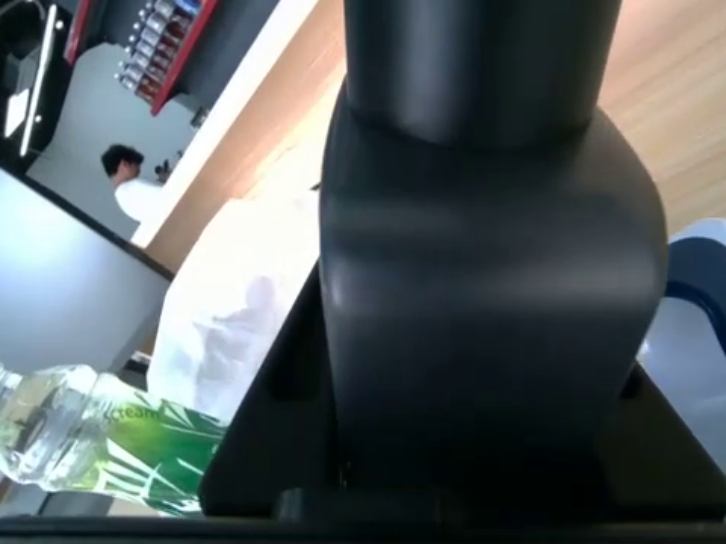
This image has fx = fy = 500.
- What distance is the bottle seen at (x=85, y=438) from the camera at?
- 10.6 inches
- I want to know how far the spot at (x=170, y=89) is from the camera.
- 96.1 inches
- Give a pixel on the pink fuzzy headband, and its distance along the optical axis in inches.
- not found
